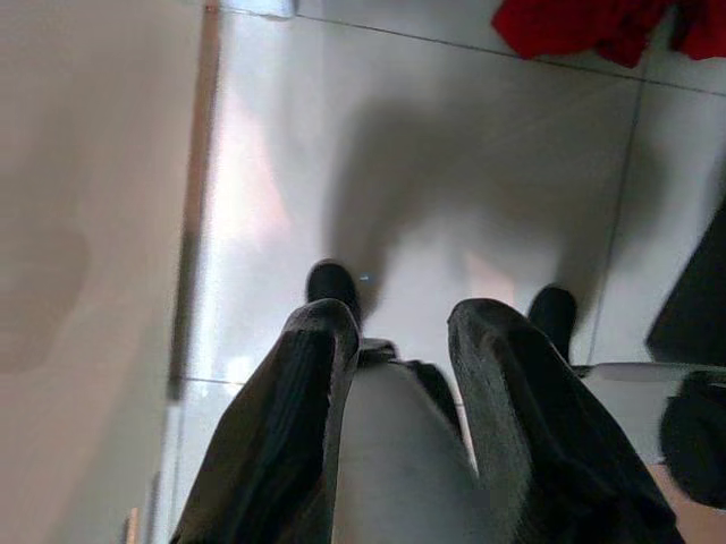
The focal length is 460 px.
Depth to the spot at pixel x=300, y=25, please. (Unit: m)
0.576 m
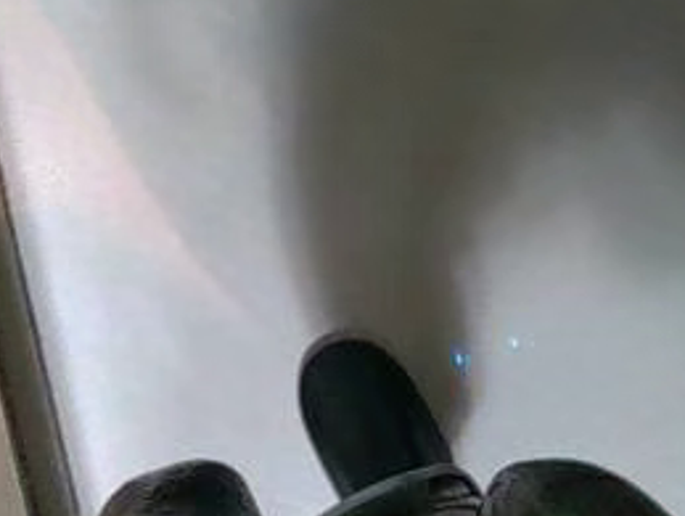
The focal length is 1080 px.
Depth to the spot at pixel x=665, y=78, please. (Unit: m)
0.616 m
